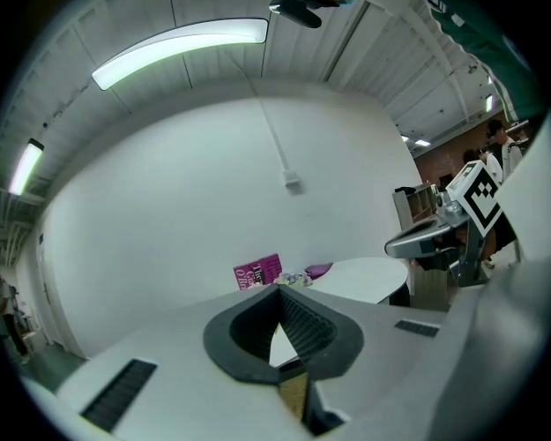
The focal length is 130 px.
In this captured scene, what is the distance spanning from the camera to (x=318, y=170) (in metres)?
0.825

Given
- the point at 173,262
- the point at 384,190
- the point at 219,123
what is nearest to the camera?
the point at 173,262

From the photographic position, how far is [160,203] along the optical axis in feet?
2.033

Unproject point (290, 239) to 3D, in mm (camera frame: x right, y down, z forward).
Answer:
(83, 106, 732)

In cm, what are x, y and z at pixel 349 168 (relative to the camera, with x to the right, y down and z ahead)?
(54.8, -38.3, 87.7)

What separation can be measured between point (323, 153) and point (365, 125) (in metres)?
0.749

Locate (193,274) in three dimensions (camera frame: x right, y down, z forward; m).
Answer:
(-0.432, 0.286, 0.609)

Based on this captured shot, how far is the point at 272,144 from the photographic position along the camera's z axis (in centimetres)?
79.4

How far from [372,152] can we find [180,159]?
4.910 feet

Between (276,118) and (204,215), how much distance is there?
2.715 feet

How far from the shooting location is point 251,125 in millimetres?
787

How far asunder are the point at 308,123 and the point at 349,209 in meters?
0.719

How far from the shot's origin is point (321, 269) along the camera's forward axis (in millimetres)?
642

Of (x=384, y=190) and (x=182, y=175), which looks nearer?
(x=182, y=175)

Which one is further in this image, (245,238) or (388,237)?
(388,237)

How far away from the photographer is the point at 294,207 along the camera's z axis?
0.762 m

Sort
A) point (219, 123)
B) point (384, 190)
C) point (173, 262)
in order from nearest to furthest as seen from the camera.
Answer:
point (173, 262)
point (219, 123)
point (384, 190)

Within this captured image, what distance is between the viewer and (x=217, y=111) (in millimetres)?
758

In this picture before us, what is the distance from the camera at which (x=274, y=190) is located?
754 millimetres

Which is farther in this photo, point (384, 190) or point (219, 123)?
point (384, 190)

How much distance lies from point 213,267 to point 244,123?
932 mm

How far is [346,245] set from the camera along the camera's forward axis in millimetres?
789

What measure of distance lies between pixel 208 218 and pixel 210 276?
308 millimetres
